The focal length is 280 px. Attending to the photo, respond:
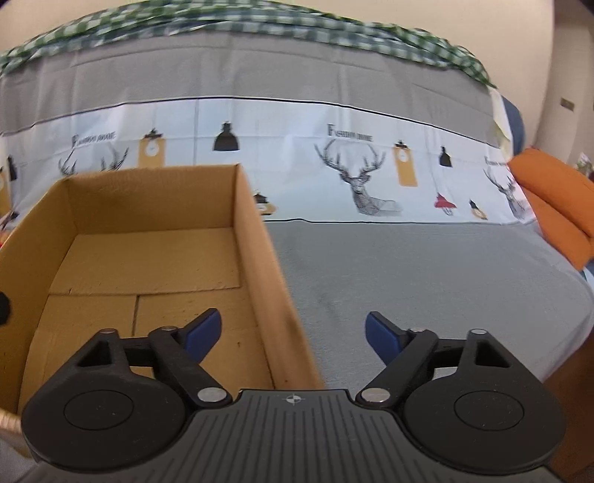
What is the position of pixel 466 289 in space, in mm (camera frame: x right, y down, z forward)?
(292, 69, 402)

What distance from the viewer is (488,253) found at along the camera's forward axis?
514 millimetres

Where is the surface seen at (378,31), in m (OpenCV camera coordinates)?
(0.240, -0.622, 0.586)

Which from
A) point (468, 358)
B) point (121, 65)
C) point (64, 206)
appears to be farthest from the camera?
point (121, 65)

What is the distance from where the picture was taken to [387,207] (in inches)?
24.13

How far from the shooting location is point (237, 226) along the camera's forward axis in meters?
0.386

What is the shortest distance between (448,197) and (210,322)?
29.88 inches

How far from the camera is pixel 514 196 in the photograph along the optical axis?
2.426 feet

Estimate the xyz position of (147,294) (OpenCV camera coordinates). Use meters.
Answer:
(-0.174, 0.053, 0.295)

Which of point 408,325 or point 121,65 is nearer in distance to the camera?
point 408,325

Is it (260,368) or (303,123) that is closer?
(260,368)

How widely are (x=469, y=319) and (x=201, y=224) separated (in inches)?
17.03

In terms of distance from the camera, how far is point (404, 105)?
66.1cm

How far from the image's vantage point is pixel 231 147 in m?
0.571

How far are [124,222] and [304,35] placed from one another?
583 mm

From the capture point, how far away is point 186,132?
0.539 m

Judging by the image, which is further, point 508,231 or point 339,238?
point 508,231

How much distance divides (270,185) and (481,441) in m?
0.586

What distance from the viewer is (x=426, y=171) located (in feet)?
2.253

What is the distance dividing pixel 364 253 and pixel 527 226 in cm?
70.2

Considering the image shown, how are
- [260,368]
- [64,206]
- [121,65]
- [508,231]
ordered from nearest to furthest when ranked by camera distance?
[260,368] < [64,206] < [121,65] < [508,231]

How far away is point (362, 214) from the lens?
58.4 cm

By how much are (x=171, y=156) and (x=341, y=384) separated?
21.48 inches
